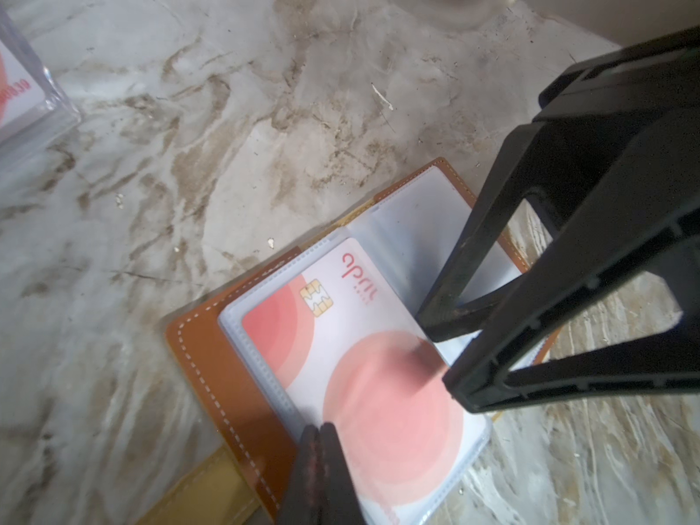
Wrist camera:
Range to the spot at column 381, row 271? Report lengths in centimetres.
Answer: 12.8 cm.
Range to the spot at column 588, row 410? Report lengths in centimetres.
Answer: 15.5 cm.
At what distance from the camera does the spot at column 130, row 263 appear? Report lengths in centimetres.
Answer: 9.9 cm.
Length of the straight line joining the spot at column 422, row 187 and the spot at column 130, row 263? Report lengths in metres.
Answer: 0.132 m.
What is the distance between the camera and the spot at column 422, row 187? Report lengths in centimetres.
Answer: 15.4 cm.
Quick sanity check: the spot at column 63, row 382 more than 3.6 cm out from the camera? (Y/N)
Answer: Y.
